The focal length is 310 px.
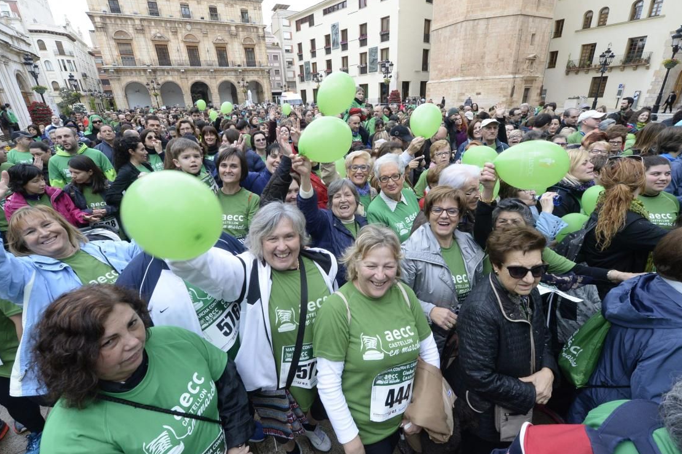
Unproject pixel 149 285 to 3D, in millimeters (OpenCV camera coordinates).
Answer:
(-1099, 334, 1738)

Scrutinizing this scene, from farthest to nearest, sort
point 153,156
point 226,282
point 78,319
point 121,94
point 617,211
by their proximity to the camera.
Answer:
point 121,94, point 153,156, point 617,211, point 226,282, point 78,319

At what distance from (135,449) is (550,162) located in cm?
289

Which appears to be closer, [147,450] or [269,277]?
[147,450]

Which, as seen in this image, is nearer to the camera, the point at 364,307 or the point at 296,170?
the point at 364,307

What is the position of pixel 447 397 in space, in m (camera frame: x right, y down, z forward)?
(0.64, 1.03, 1.89)

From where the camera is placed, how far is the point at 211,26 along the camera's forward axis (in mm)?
37085

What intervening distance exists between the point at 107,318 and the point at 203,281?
444 mm

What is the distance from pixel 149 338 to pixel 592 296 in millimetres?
2943

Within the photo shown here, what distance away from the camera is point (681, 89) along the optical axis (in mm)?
20825

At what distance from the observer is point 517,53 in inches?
799

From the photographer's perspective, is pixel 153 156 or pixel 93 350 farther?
pixel 153 156

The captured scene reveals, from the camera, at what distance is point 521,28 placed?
19689 millimetres

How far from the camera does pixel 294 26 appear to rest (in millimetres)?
40549

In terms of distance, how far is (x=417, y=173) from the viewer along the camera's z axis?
5.26 metres

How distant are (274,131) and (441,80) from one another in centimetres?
2088

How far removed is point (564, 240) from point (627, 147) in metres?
3.72

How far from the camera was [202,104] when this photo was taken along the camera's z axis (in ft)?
46.5

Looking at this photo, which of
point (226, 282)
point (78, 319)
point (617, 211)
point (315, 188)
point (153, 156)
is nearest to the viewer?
point (78, 319)

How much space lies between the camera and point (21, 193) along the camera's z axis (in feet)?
10.2

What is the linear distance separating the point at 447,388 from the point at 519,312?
2.26 ft

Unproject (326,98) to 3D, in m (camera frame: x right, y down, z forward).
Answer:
(-0.19, -1.65, 3.87)

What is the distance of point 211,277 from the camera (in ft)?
5.13
